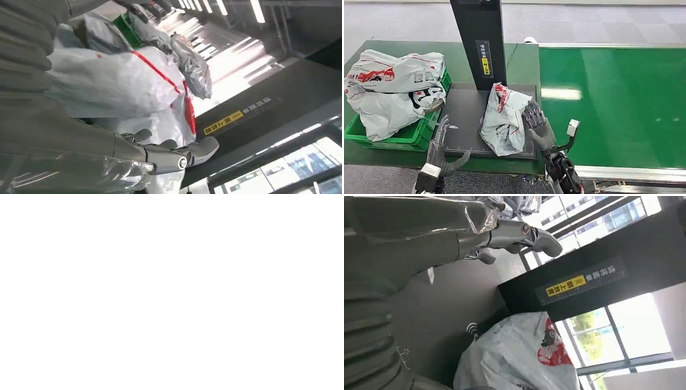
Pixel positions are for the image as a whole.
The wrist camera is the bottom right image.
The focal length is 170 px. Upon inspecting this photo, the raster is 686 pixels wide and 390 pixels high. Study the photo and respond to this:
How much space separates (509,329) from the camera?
0.313 metres
